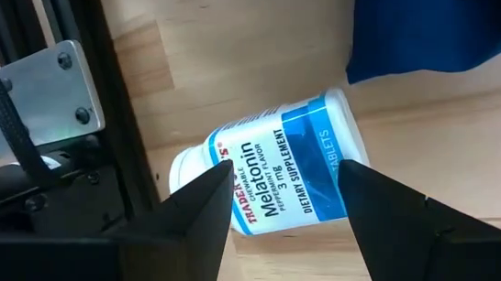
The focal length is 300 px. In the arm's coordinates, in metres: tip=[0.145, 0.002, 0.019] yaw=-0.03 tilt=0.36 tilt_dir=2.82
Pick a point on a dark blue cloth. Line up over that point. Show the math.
Dark blue cloth: pixel (452, 15)
Going straight down, the gripper lands at: (291, 168)
Offset right in the image ~ 0.051 m
Offset up in the image ~ 0.056 m
Image right, in the arm's axes = (cos(yaw), sin(yaw)) = (cos(-0.03), sin(-0.03)) = (1.000, -0.030)
Image up, in the arm's axes = (-sin(yaw), cos(yaw)) = (0.030, 1.000)
Move = offset right * image right + offset up * image up = 0.051 * (1.000, -0.030) + 0.056 * (0.030, 1.000) = (0.053, 0.054) m
Goal = tip + move = (0.145, 0.002) + (0.053, 0.054) = (0.198, 0.056) m
Length of the move = sqrt(0.053**2 + 0.054**2) = 0.076 m
Lined up before the move (within 0.02 m)? 0.076 >= 0.02, so no
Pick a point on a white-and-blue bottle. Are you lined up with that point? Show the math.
White-and-blue bottle: pixel (274, 176)
Going straight down, the gripper lands at: (291, 168)
Offset right in the image ~ -0.006 m
Offset up in the image ~ -0.004 m
Image right, in the arm's axes = (cos(yaw), sin(yaw)) = (cos(-0.03), sin(-0.03)) = (1.000, -0.030)
Image up, in the arm's axes = (-sin(yaw), cos(yaw)) = (0.030, 1.000)
Move = offset right * image right + offset up * image up = -0.006 * (1.000, -0.030) + (-0.004) * (0.030, 1.000) = (-0.006, -0.004) m
Goal = tip + move = (0.145, 0.002) + (-0.006, -0.004) = (0.139, -0.002) m
Length of the move = sqrt((-0.006)**2 + (-0.004)**2) = 0.007 m
Lined up (within 0.02 m)? 0.007 < 0.02, so yes
